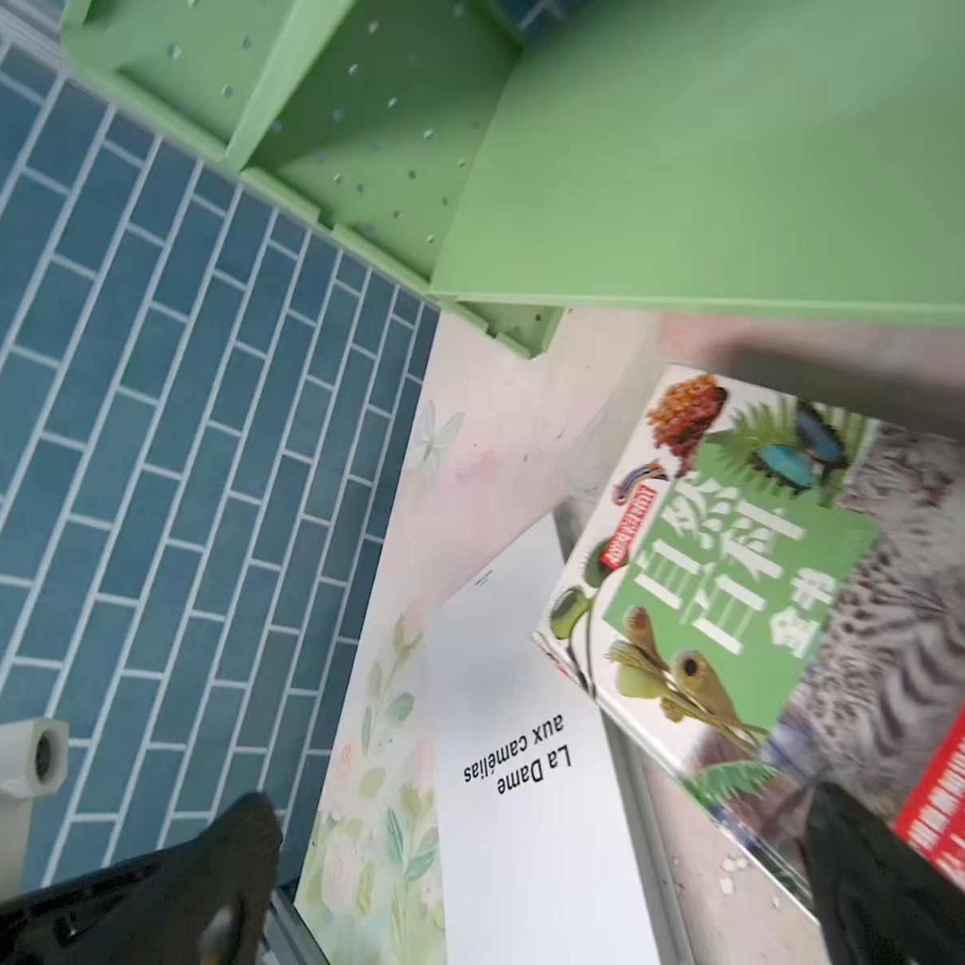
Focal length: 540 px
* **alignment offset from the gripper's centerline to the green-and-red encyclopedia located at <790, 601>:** Right: 11.8 cm, then down: 5.9 cm.
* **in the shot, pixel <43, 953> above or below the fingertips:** Below.
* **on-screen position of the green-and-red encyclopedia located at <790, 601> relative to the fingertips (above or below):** Above.
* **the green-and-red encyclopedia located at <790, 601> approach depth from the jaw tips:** 13.6 cm.
